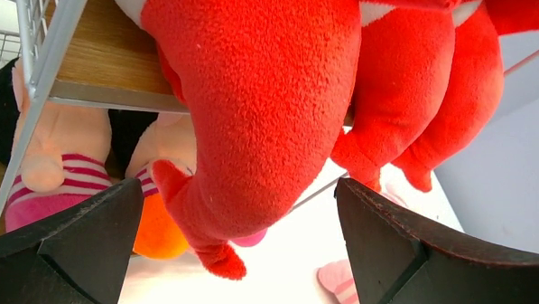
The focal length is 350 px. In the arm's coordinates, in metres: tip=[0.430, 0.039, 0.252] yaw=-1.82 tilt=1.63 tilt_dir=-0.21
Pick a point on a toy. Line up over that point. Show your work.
Toy: pixel (246, 5)
Spot straight below the gripper: (238, 182)
Offset right in the image ≈ -0.037 m, ignoring height (the point only appears right of the landing spot because of the viewpoint)
Offset up in the image ≈ 0.013 m
Image right, in the arm's axes = (cos(yaw), sin(yaw)) = (cos(-1.82), sin(-1.82)) = (-0.247, -0.969)
Image up, in the arm's axes = (-sin(yaw), cos(yaw)) = (0.969, -0.247)
Move = offset right × image right + offset up × image up = -0.037 × (-0.247, -0.969) + 0.013 × (0.969, -0.247) = (0.022, 0.033) m
Target = tip + move = (0.430, 0.039) + (0.022, 0.033) = (0.452, 0.072) m
Distance to move = √(0.022² + 0.033²) = 0.040 m
Lined up already (within 0.02 m)? 0.040 ≥ 0.02, so no
